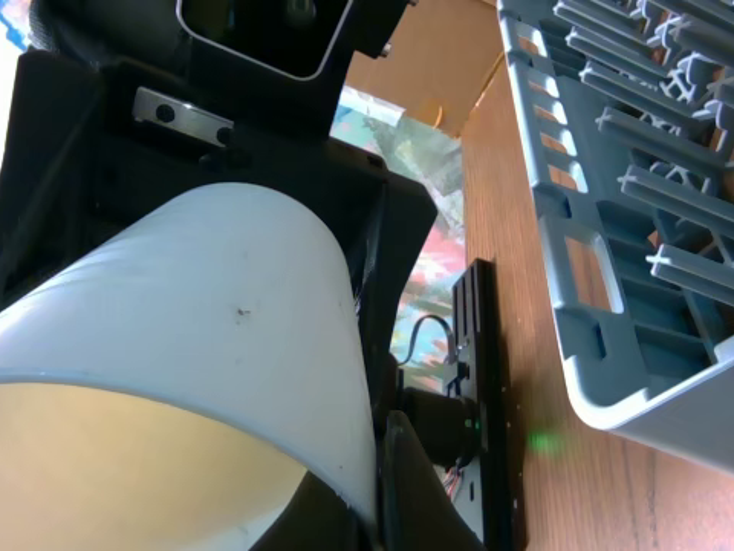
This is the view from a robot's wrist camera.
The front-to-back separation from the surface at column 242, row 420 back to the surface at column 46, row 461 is 0.039 m.
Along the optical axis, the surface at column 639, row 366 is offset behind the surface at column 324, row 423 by 0.162 m.
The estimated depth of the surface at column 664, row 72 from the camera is 0.344 m.
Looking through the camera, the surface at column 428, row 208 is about 0.167 m away.
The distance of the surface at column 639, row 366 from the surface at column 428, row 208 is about 0.142 m.
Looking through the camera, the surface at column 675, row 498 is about 0.262 m away.
